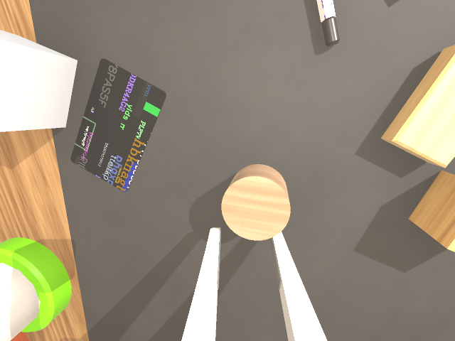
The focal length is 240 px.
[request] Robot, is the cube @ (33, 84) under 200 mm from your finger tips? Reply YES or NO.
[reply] YES.
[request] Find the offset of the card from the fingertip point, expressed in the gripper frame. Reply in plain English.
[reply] Looks like 95 mm left, 55 mm up and 53 mm forward.
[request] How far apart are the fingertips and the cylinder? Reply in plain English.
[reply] It's 31 mm.
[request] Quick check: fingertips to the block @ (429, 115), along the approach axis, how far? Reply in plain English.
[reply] About 9 mm, forward only.
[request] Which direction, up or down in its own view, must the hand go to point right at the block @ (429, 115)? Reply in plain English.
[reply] In the picture, up.
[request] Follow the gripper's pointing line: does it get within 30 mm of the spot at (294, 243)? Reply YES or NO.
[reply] NO.
